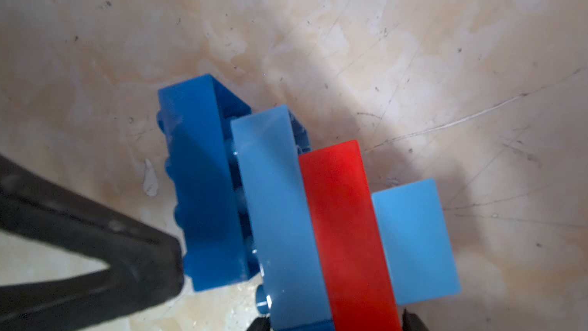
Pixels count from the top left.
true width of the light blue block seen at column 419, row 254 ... 0.019 m.
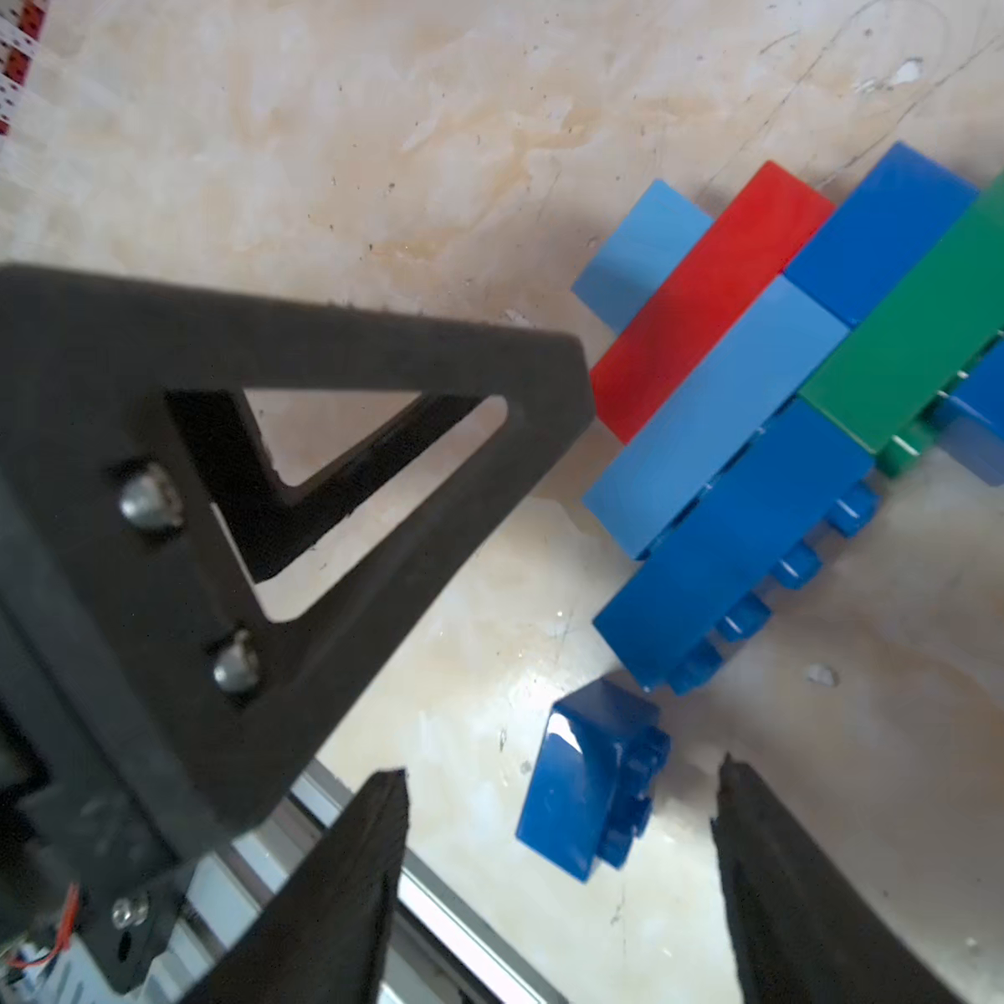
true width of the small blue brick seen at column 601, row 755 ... 0.026 m.
